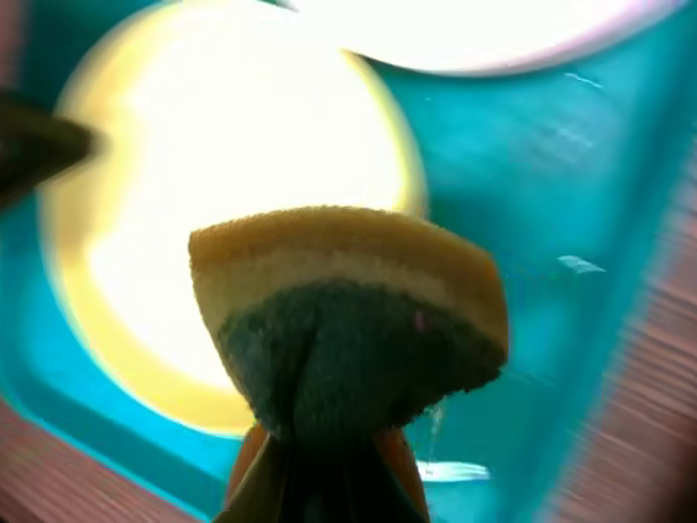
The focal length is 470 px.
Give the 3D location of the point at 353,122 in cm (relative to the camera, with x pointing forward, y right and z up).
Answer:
(19.3, 0.2, 5.7)

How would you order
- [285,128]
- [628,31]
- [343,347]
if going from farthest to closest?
[285,128], [628,31], [343,347]

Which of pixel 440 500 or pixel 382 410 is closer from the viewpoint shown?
pixel 382 410

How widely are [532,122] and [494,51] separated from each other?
2.9 centimetres

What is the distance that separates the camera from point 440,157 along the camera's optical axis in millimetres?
187

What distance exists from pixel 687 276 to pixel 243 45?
193 millimetres

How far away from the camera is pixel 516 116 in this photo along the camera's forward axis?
0.582 feet

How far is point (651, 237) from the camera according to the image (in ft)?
0.562

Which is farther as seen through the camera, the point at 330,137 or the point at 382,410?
the point at 330,137

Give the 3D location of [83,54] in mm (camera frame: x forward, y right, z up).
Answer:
(230, -135, 106)

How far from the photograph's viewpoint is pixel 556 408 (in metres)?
0.187

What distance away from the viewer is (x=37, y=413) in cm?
25.3

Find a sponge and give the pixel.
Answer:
[344, 314]

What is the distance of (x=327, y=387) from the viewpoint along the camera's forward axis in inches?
2.88

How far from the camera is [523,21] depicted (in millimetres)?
168

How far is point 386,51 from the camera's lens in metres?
0.179

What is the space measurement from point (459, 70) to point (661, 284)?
0.343 feet

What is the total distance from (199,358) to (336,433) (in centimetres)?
17.3
